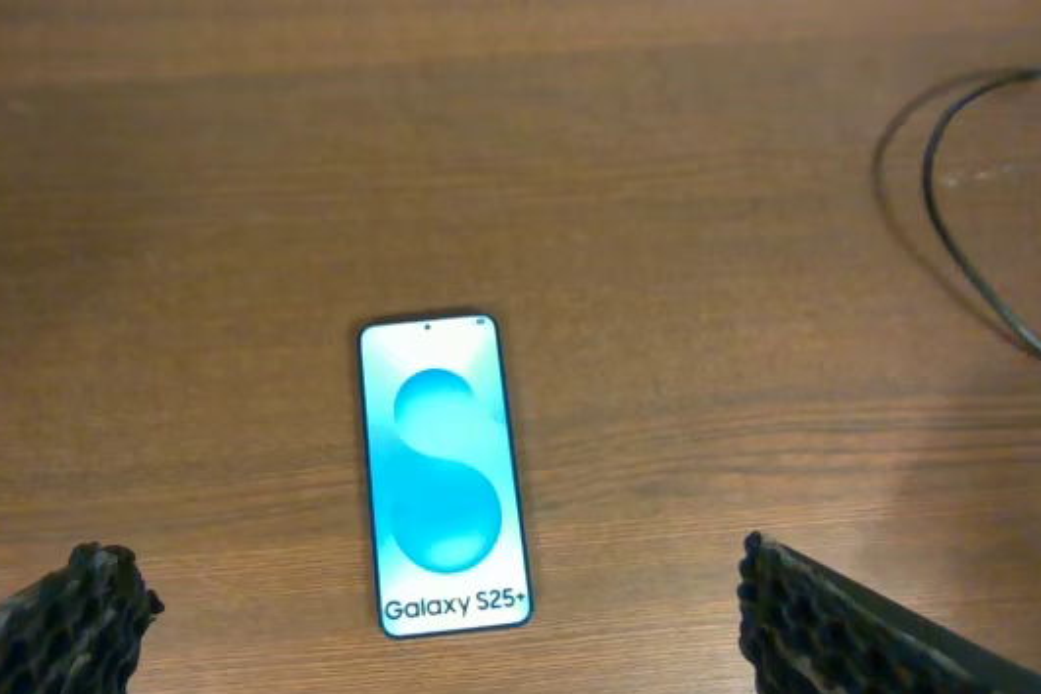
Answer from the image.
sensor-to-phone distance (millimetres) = 324
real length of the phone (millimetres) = 157
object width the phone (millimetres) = 74
